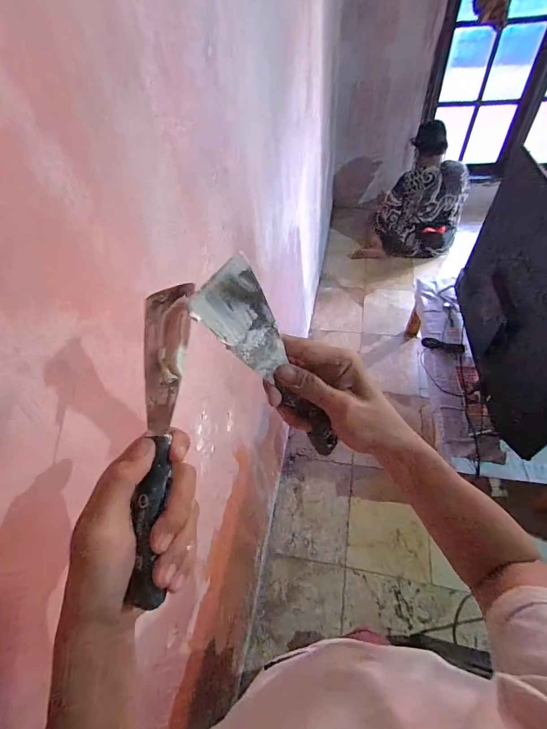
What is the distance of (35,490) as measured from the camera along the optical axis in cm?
27.1

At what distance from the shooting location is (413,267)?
2.420 m

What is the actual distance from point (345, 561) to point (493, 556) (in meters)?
1.142

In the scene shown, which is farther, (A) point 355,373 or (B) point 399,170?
(B) point 399,170

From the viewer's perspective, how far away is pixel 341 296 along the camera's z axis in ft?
7.570

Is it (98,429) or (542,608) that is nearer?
(542,608)

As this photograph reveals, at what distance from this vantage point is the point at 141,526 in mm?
214

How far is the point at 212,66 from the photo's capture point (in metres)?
0.506

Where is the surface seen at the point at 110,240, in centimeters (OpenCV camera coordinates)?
(-15.0, -11.4, 32.7)

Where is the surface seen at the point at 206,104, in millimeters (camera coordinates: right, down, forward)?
(-94, -363, 493)

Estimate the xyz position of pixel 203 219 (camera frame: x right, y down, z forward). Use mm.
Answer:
(-104, -215, 523)

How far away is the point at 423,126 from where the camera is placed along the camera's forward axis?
223.3 centimetres

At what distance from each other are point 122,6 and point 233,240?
0.355 m

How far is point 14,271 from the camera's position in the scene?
234mm

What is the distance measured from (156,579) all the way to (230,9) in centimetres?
75.6

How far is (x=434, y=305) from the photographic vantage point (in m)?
1.612

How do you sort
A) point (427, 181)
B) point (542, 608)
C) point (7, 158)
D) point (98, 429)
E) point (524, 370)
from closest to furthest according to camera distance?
point (7, 158), point (542, 608), point (98, 429), point (524, 370), point (427, 181)

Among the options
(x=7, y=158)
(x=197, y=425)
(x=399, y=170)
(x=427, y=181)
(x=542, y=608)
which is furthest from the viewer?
(x=399, y=170)

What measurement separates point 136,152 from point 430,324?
1.533 metres

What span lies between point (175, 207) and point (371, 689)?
0.492 m

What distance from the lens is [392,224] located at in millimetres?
2389

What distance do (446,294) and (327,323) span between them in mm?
733

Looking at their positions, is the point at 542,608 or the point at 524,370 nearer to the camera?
the point at 542,608
